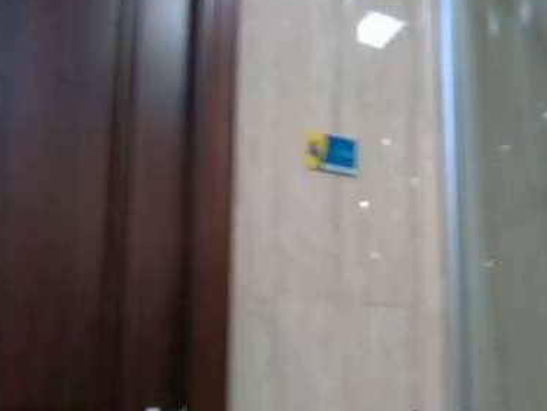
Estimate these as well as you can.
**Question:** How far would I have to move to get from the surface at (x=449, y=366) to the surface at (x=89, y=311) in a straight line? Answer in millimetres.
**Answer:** around 758 millimetres

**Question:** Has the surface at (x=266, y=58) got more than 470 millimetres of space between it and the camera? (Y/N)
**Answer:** Y

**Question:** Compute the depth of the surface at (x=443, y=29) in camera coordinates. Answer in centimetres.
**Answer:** around 118.1 centimetres

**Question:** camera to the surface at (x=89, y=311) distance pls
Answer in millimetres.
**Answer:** around 900 millimetres

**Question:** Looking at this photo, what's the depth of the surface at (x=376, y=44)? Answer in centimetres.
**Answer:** around 111.7 centimetres

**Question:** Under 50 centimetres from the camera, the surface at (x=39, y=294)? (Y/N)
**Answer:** N

